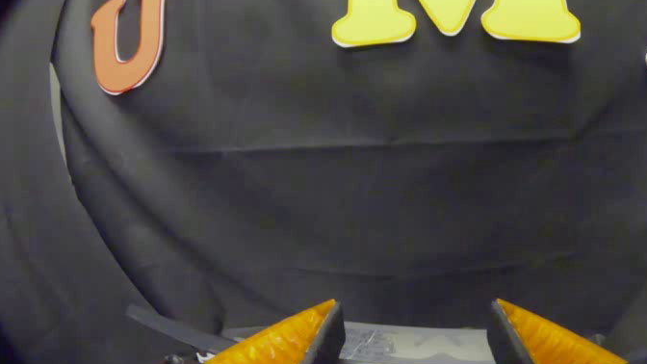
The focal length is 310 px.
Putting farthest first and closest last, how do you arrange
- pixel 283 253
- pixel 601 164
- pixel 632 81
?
pixel 283 253
pixel 601 164
pixel 632 81

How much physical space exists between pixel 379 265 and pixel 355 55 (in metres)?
0.465

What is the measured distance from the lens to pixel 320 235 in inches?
24.18

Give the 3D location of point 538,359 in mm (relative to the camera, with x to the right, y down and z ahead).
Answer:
(69, 74, 72)

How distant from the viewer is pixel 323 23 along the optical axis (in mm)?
403

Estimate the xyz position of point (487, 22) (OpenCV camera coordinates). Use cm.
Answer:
(20.3, -25.7, 32.7)

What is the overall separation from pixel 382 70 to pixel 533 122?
0.826ft

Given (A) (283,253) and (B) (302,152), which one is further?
(A) (283,253)

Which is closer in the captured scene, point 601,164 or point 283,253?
point 601,164

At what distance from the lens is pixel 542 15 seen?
29.0 cm

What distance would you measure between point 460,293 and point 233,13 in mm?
801

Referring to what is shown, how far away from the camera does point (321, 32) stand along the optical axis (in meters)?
0.412

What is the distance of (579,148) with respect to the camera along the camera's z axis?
15.22 inches

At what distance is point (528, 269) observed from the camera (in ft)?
1.791

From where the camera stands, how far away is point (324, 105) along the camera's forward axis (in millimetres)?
467

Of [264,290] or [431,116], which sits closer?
[431,116]

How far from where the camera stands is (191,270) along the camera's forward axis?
2.719 ft

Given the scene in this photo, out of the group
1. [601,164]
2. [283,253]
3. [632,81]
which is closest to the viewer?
[632,81]

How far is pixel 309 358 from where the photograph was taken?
9.6 centimetres

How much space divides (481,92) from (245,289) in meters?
0.786

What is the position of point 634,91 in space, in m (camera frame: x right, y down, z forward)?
(0.499, -0.191, 0.297)

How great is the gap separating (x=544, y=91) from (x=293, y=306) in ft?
2.688

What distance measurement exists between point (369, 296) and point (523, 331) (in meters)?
0.638
